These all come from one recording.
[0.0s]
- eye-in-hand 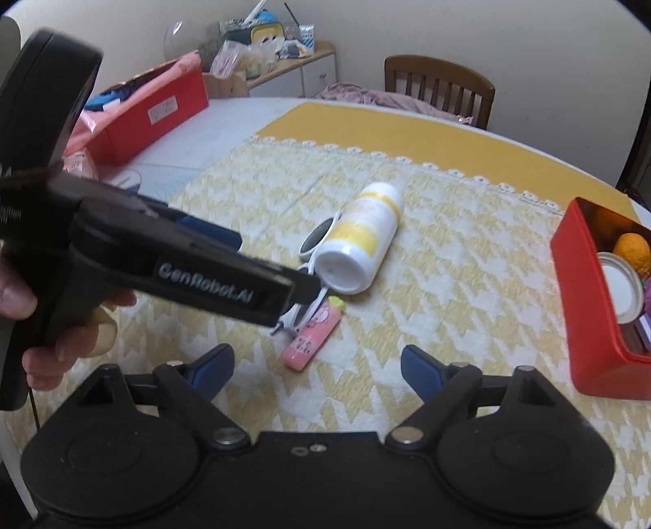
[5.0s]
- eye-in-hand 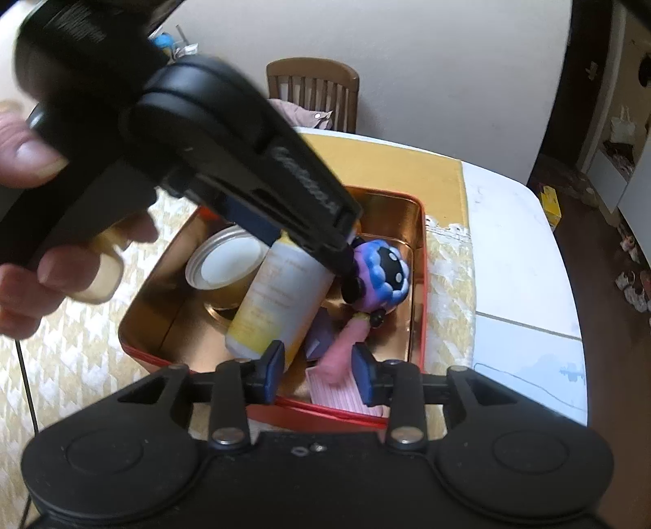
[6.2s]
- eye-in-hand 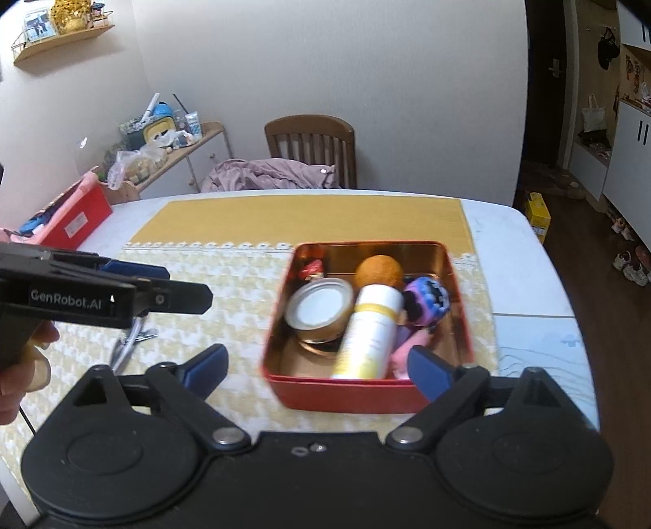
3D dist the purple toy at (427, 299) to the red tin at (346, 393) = 11.9 centimeters
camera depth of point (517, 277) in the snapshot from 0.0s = 23.7 centimeters
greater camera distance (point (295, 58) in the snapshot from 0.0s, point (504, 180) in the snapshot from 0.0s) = Point (295, 58) in the snapshot from 0.0s
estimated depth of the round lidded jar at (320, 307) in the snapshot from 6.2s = 32.1 centimeters
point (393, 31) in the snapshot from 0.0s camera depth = 80.8 centimeters
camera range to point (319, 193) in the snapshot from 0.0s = 32.8 centimeters
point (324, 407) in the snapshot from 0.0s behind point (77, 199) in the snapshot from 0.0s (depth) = 10.8 centimeters
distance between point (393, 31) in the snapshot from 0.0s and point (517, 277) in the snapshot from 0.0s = 107.1 centimeters
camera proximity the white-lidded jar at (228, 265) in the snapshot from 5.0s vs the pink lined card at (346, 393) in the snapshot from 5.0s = The pink lined card
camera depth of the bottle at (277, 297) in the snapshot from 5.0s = 17.2 centimeters
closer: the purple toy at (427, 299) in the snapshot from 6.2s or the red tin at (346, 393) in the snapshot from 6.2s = The red tin
